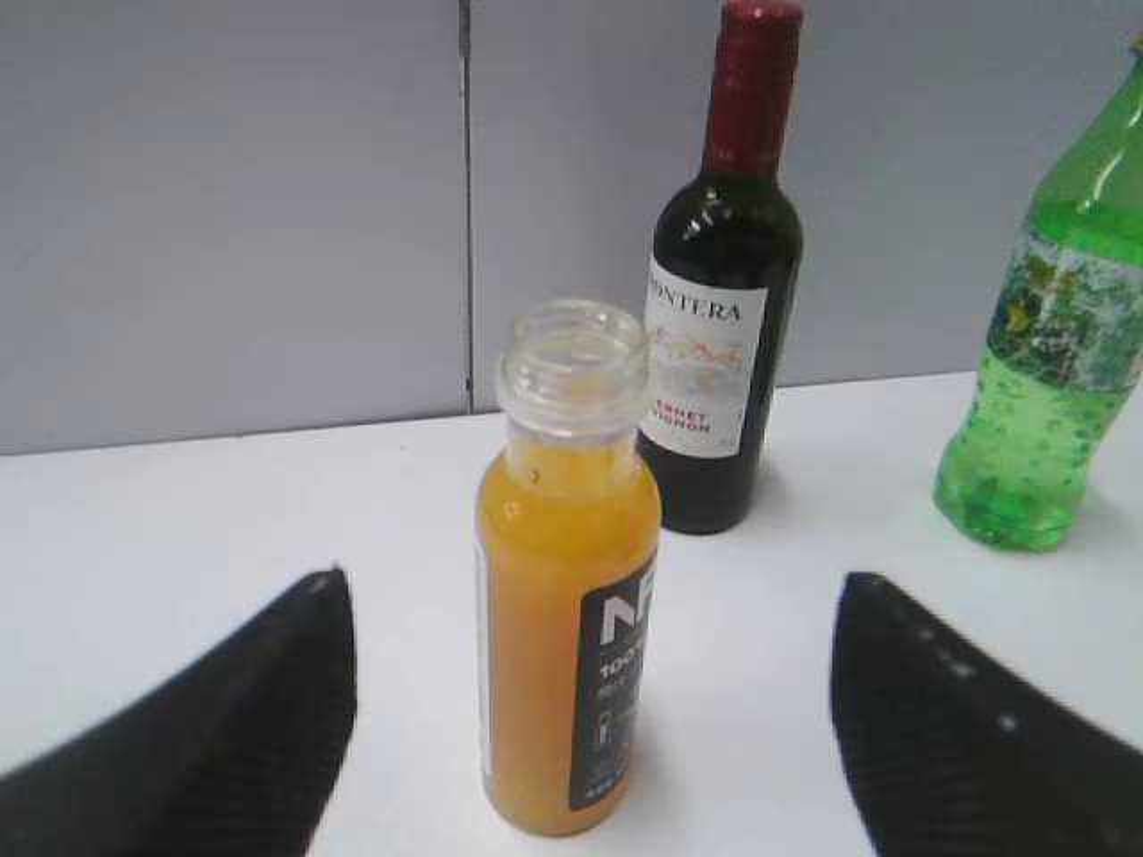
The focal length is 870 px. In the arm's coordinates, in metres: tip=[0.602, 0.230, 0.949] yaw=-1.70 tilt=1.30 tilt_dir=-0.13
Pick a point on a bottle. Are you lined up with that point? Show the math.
Bottle: at (563, 607)
Going straight down, the gripper lands: below the image
Offset right in the image: about -0.005 m
Offset up in the image: about 0.066 m
Image right, in the arm's axes = (cos(yaw), sin(yaw)) = (cos(-1.70), sin(-1.70)) = (-0.129, -0.992)
Image up, in the arm's axes = (-sin(yaw), cos(yaw)) = (0.992, -0.129)
Move = offset right * image right + offset up * image up = -0.005 * (-0.129, -0.992) + 0.066 * (0.992, -0.129) = (0.066, -0.004) m
New position = tip + move = (0.602, 0.230) + (0.066, -0.004) = (0.668, 0.226) m
Distance to move = sqrt(0.066^2 + (-0.004)^2) = 0.066 m
Lined up (within 0.02 m)? 0.066 >= 0.02, so no
